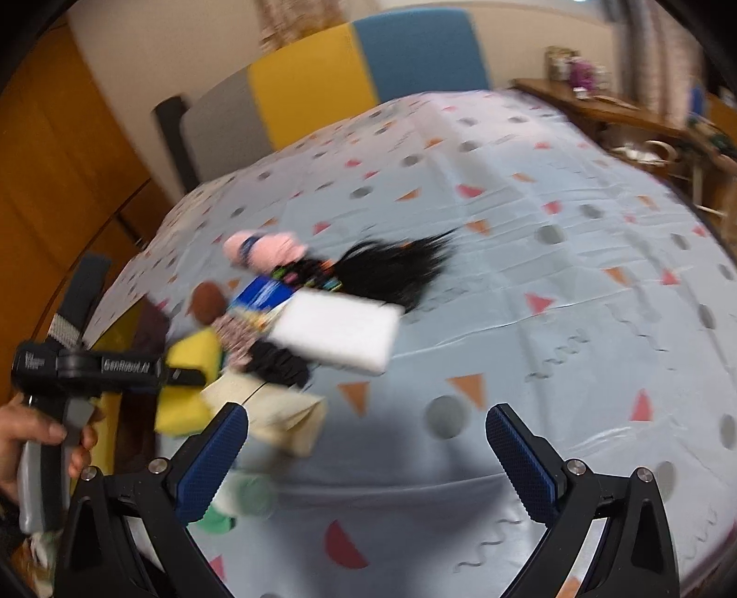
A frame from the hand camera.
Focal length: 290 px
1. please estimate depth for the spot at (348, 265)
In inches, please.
About 10.4 inches
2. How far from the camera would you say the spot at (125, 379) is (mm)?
About 129 millimetres
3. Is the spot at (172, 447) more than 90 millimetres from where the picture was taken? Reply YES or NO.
YES
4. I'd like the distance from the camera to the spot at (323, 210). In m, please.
About 0.403 metres
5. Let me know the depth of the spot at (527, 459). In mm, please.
About 68 millimetres
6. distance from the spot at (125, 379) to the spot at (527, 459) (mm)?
About 215 millimetres
